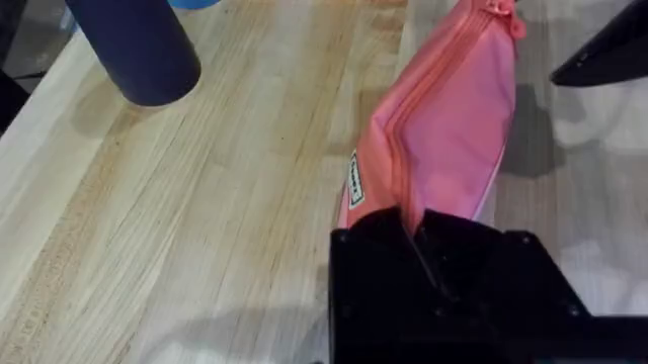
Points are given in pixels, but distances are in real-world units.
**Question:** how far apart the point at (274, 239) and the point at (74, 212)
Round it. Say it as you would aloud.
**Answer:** six inches

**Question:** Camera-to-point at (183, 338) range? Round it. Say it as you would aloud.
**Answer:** ten inches

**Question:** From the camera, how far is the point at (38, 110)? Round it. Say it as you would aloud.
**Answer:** thirteen inches

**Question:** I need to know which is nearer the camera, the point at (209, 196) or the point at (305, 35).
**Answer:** the point at (209, 196)

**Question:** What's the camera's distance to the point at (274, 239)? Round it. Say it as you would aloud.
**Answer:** eleven inches

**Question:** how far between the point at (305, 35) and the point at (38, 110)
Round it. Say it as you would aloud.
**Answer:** ten inches

